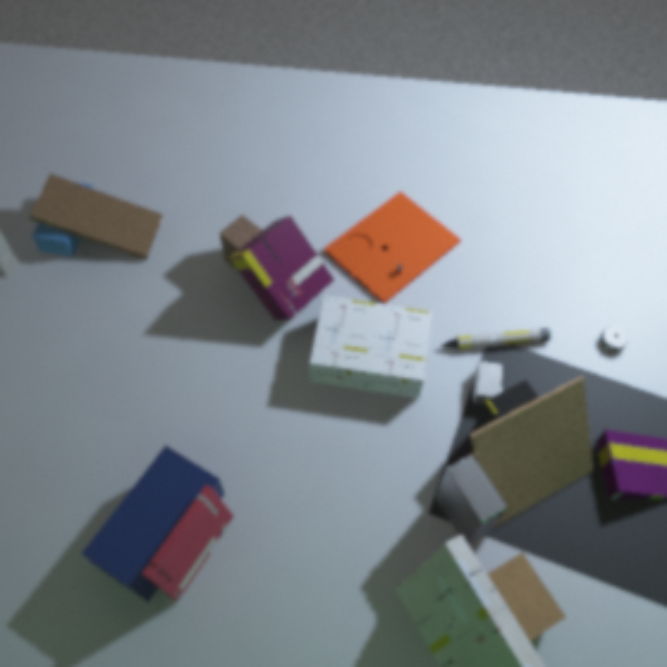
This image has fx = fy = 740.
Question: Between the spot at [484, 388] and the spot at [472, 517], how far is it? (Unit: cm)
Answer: 18 cm.

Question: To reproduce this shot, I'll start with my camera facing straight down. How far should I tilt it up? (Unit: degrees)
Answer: 30°.

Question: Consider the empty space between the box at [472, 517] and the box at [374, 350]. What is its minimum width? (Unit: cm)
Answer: 12 cm.

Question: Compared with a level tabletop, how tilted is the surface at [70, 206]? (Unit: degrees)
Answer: 20°.

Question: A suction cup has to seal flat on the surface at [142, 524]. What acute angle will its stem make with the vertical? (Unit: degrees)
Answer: 0°.

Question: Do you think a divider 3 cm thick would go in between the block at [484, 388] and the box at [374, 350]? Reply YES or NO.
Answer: YES.

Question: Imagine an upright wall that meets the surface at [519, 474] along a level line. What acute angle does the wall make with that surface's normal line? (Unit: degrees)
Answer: 56°.

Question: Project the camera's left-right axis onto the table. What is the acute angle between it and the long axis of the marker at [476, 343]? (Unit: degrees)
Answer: 7°.

